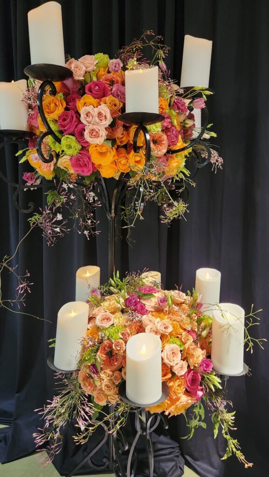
> So how far is the orange ranunculus seen at (102, 153) from the floral arrangement seen at (110, 362)? No need to be exact.
~49 cm
> How wide is the orange ranunculus seen at (102, 153) where the fingers would close on it? No need to be exact.
It measures about 6 cm.
> How long does the tall white candle seen at (143, 368) measure from end to end? No need to be exact.
16 cm, roughly.
> Ignore everything else; how wide is the floral arrangement seen at (110, 362)? No need to be exact.
roughly 52 cm
> How wide does the tall white candle seen at (143, 368) measure? No need to be exact.
Something like 8 cm.
